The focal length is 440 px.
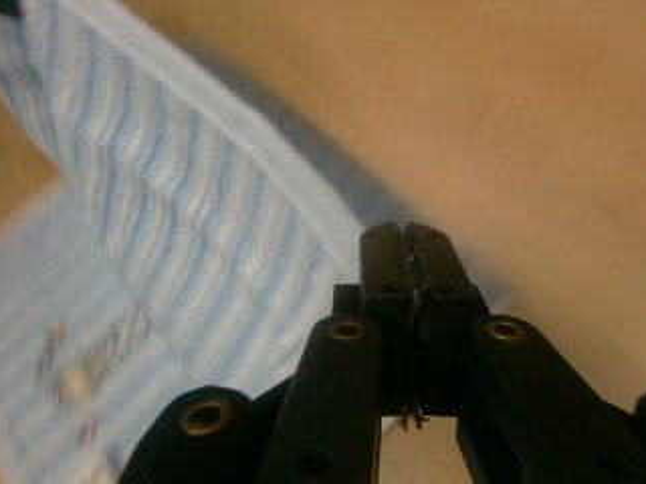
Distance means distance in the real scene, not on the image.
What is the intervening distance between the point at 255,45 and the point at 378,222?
183mm

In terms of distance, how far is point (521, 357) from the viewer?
0.208 feet

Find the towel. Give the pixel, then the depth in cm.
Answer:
[182, 202], 27.1 cm

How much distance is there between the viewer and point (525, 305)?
0.20 m

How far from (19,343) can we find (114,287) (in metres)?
0.07

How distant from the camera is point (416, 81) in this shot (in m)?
0.28

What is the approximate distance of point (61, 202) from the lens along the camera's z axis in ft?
1.04

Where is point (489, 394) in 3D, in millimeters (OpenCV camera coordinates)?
(24, 22, 62)

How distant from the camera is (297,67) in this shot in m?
0.31

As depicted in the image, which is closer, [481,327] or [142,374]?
[481,327]

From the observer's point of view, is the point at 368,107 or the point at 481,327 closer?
the point at 481,327

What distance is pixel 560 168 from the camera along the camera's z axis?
0.744 feet

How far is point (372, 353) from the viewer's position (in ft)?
0.22

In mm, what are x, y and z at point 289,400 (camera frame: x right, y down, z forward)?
(-4, 21, 58)

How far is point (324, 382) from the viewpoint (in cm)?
6.2

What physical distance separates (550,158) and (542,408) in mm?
213

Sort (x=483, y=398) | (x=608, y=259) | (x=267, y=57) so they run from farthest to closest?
(x=267, y=57)
(x=608, y=259)
(x=483, y=398)

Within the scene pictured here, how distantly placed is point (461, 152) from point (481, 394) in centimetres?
20.5
